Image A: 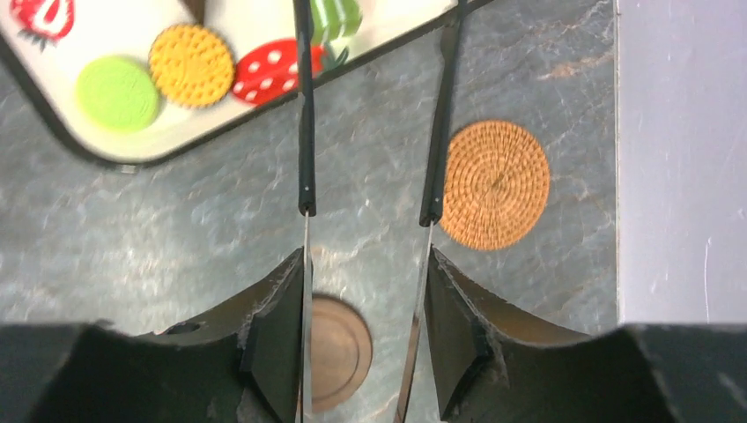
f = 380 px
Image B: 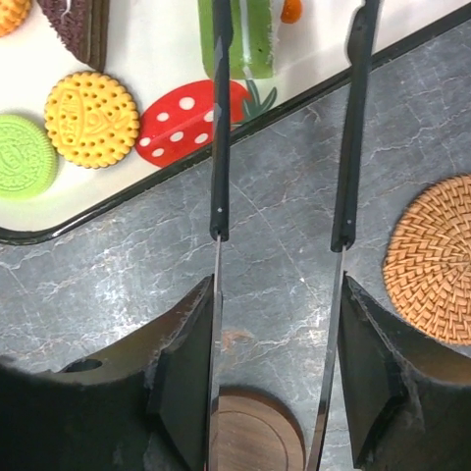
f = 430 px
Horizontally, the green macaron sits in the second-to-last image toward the left.
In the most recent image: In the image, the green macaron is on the left.
